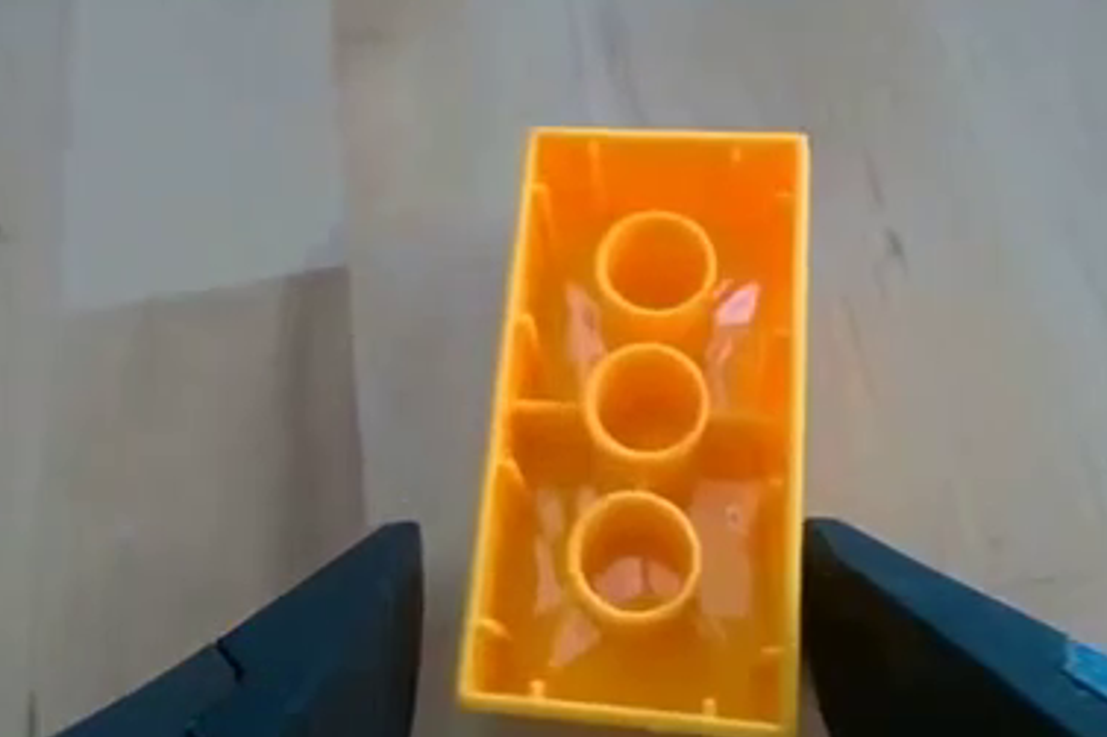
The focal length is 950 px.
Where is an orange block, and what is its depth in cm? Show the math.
Location: (635, 597)
Edges: (492, 430), (803, 438)
Span in the image = sqrt((803 - 492)**2 + (438 - 430)**2) = 311 px
Actual span ~ 3.0 cm
Distance from the camera = focal length * actual span / span in the image = 950 * 3.0 / 311 = 9.2 cm
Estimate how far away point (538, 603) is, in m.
0.10
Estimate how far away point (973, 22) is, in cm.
12.9
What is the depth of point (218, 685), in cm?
6.7
